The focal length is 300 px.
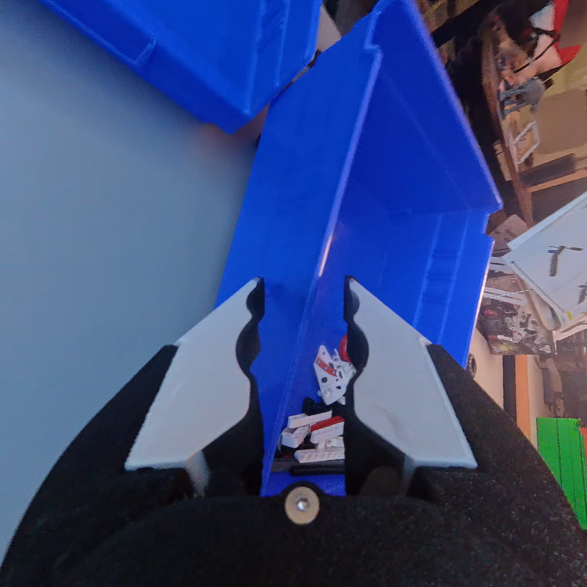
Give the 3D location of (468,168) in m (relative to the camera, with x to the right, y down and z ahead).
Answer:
(0.144, -0.101, 0.246)

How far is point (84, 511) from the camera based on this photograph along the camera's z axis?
2.13 inches

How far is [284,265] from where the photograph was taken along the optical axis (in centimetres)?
15.0

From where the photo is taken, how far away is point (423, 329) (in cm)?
29.1

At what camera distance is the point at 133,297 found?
0.20 meters

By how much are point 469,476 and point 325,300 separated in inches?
9.48

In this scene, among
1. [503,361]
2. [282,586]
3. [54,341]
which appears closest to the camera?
[282,586]

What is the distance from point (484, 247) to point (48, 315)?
0.33 metres

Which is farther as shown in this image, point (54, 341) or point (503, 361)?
point (503, 361)

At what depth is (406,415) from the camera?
69mm

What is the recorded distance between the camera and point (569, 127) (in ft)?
5.28

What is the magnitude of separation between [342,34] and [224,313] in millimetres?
2311

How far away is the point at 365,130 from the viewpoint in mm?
240

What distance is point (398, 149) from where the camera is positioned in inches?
9.88

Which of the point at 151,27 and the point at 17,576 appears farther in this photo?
the point at 151,27

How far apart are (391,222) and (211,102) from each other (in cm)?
21.9

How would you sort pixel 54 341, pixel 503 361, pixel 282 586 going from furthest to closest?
pixel 503 361 → pixel 54 341 → pixel 282 586

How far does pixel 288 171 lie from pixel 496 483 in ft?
0.54

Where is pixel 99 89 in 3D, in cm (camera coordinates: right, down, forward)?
(-11.8, -12.4, 20.3)

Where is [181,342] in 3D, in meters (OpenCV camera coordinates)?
(-0.035, 0.016, 0.097)

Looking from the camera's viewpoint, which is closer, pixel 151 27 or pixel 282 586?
pixel 282 586

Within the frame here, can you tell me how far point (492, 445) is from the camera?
62 millimetres
